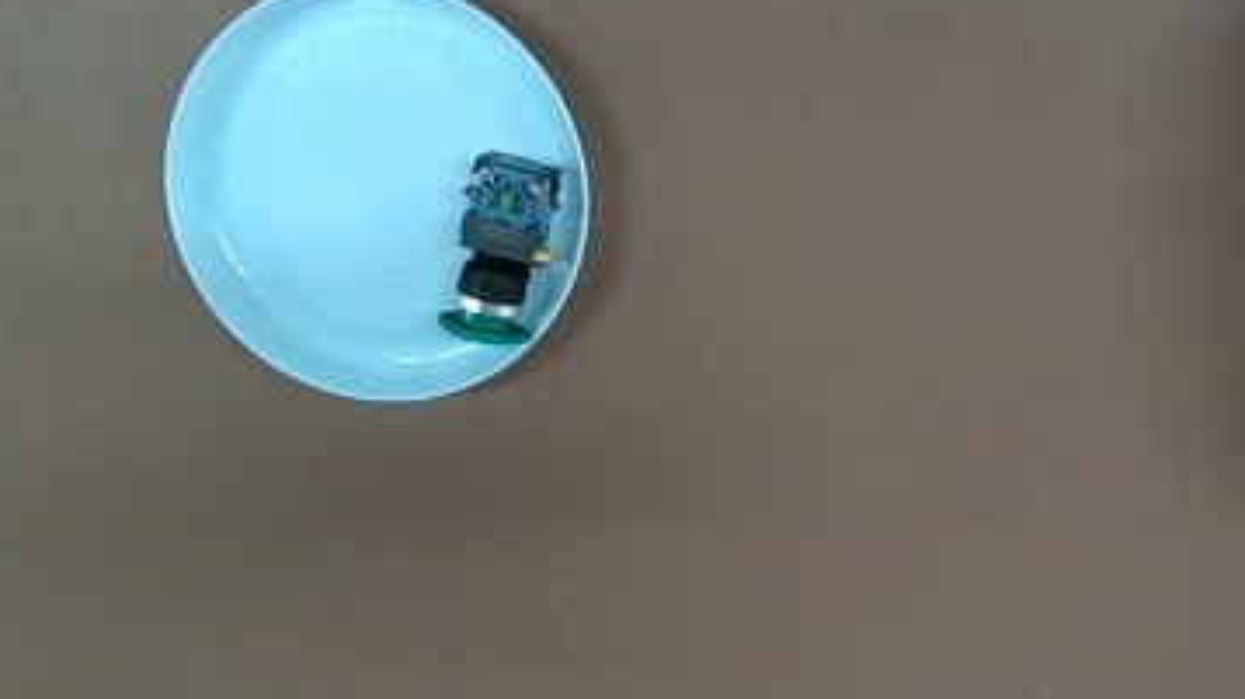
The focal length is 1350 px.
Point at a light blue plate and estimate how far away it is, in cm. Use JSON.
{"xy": [339, 113], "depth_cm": 58.6}
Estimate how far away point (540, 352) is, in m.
0.605
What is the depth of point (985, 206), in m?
0.582
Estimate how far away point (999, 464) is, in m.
0.605
